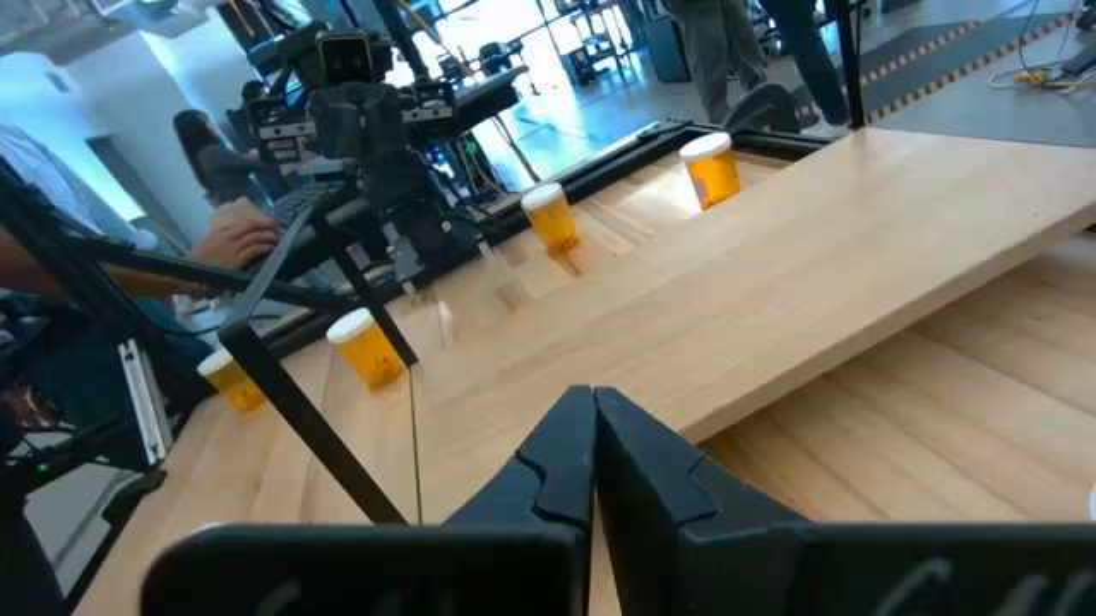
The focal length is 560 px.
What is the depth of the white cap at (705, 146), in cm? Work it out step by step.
Physical size ≈ 4.6 cm
Endpoints: (680, 155), (730, 138)
Apparent size = √((730 − 680)² + (155 − 138)²) = 53 px
Depth = focal length × physical size ÷ apparent size = 560 × 4.6 ÷ 53 = 48.6 cm
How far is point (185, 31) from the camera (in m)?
3.86
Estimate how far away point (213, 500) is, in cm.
47.9
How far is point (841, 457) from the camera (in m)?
0.26
